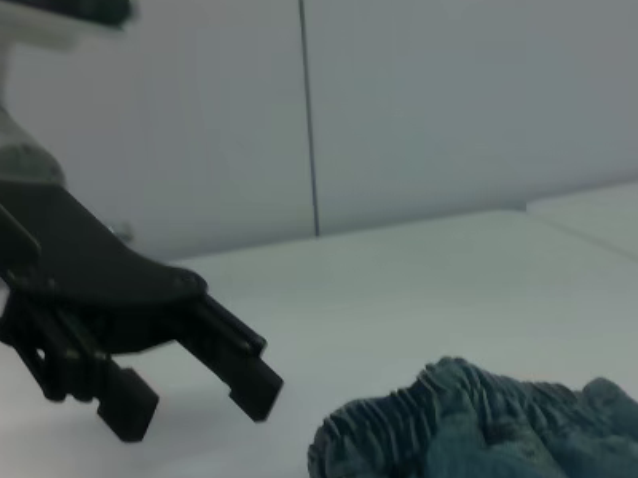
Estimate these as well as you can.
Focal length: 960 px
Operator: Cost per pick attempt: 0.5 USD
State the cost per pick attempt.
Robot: 0.5 USD
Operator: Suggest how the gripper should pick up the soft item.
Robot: Pinch a raised fold of the fabric gently between the fingers and lift slowly.
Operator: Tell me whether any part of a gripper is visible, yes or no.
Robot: Yes, a black gripper is visible on the left side.
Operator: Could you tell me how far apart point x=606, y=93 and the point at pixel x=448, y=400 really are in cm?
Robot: 56.5
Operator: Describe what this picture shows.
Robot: A black robotic gripper hovers over a white surface, with a crumpled piece of blue-green fabric at the lower right and a pale wall behind.
